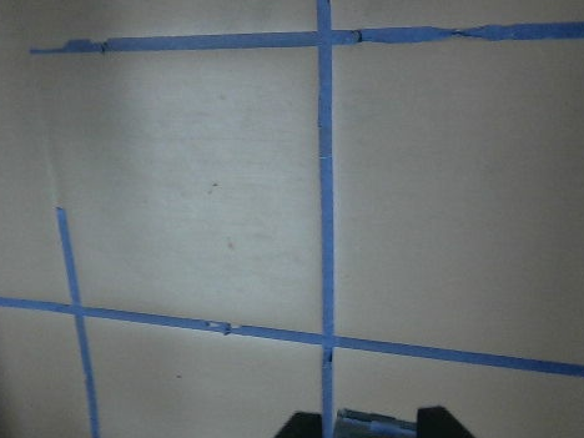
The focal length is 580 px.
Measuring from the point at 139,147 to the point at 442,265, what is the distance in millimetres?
262

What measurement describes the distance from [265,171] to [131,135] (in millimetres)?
118

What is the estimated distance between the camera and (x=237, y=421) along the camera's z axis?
546 mm

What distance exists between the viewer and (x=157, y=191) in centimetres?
49.4

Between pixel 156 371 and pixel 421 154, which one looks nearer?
pixel 421 154

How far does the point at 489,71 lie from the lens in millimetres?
381

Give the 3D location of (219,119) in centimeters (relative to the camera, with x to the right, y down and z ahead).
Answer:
(-5.6, -7.7, 45.5)

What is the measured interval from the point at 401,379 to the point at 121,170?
29.3 cm

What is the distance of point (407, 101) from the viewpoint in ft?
1.33

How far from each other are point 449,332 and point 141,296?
0.902 ft

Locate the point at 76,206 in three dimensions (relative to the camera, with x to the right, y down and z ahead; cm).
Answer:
(-19.0, -1.1, 52.6)

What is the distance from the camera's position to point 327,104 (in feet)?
1.39

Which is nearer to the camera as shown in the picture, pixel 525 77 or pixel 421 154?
pixel 525 77

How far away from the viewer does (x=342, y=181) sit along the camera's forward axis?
43.9 centimetres

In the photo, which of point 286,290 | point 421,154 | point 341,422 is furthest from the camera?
point 286,290

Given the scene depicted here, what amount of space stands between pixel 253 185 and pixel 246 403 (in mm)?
211

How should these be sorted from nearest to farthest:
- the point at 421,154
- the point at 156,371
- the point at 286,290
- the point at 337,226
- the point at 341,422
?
1. the point at 341,422
2. the point at 421,154
3. the point at 337,226
4. the point at 286,290
5. the point at 156,371

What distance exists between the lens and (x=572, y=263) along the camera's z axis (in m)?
0.40

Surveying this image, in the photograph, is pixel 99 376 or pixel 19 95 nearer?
pixel 19 95

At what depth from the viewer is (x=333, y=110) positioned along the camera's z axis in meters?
0.42

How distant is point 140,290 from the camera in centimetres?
53.3

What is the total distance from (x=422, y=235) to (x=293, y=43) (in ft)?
0.55

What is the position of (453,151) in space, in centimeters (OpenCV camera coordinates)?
(11.4, -4.8, 40.5)
